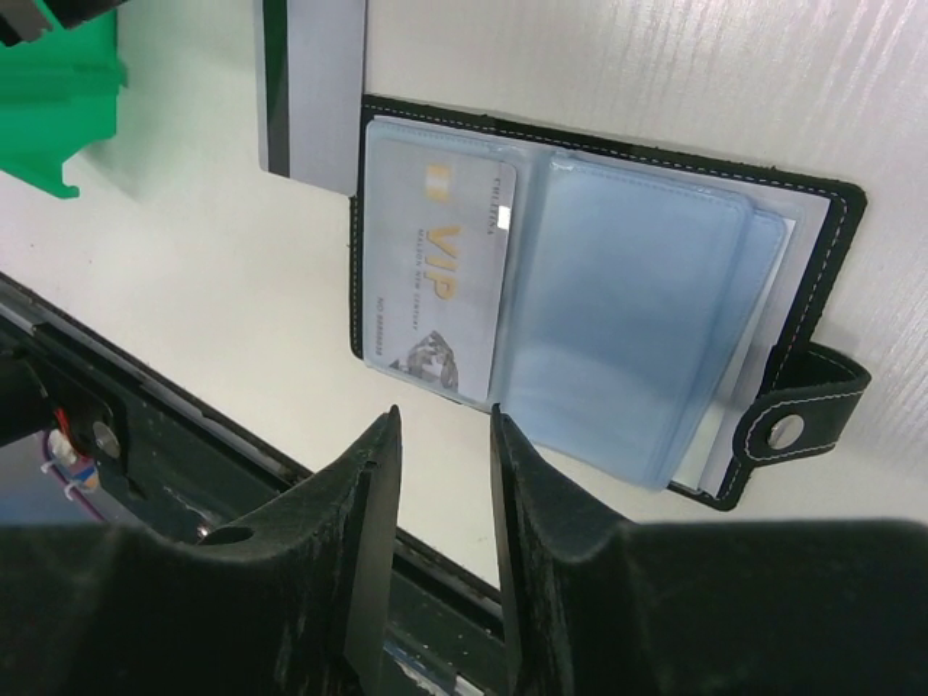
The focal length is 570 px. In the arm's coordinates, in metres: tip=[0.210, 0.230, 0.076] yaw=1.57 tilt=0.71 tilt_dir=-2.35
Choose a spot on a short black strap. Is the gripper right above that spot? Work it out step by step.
Short black strap: at (798, 421)
Where the gripper would land: (527, 361)
Offset right in the picture ≈ 0.079 m
Offset up in the picture ≈ 0.008 m (measured in the arm's xy plane; from this camera angle, the point appears below the landing spot)
Picture right, in the arm's axes = (cos(yaw), sin(yaw)) = (cos(1.57), sin(1.57)) = (0.001, 1.000)
Picture up, in the arm's axes = (-sin(yaw), cos(yaw)) = (-1.000, 0.001)
Move = offset right · picture right + offset up · picture up = 0.079 · (0.001, 1.000) + 0.008 · (-1.000, 0.001) = (-0.008, 0.079) m
New position = tip + move = (0.210, 0.230) + (-0.008, 0.079) = (0.202, 0.309) m
Distance to move = √((-0.008)² + 0.079²) = 0.079 m
Lined up (within 0.02 m)? 0.079 ≥ 0.02, so no
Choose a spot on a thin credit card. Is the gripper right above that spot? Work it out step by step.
Thin credit card: at (437, 203)
Where the gripper would land: (527, 361)
Offset right in the picture ≈ -0.035 m
Offset up in the picture ≈ 0.048 m
Picture right, in the arm's axes = (cos(yaw), sin(yaw)) = (cos(1.57), sin(1.57)) = (0.001, 1.000)
Picture up, in the arm's axes = (-sin(yaw), cos(yaw)) = (-1.000, 0.001)
Move = offset right · picture right + offset up · picture up = -0.035 · (0.001, 1.000) + 0.048 · (-1.000, 0.001) = (-0.048, -0.035) m
New position = tip + move = (0.210, 0.230) + (-0.048, -0.035) = (0.162, 0.195) m
Distance to move = √((-0.048)² + (-0.035)²) = 0.059 m
Lined up (within 0.02 m)? 0.059 ≥ 0.02, so no
